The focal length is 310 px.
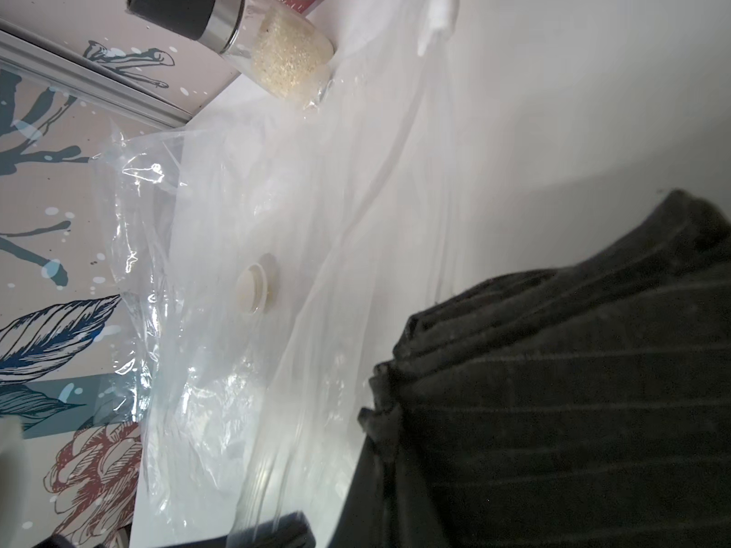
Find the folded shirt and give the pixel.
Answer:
(632, 380)

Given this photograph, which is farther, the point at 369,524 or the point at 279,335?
the point at 279,335

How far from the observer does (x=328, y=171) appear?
25.3cm

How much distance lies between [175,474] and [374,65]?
481mm

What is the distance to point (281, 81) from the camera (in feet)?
0.82

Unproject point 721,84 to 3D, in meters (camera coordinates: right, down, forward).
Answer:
(0.125, -0.062, 0.100)

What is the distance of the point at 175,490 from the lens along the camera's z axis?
0.39 meters

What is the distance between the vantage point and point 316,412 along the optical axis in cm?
22.8

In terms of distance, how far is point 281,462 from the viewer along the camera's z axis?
250mm

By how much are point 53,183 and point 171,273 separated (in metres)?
0.23

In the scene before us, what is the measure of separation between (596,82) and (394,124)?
114 millimetres

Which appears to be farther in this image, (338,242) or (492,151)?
(338,242)

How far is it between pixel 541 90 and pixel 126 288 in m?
0.69

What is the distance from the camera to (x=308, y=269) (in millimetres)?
255

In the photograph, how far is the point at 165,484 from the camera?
41.9cm

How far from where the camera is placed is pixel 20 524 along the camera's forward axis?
50.9cm

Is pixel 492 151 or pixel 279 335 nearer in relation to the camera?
pixel 492 151

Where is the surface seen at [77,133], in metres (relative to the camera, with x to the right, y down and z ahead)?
(-0.476, -0.218, 0.537)
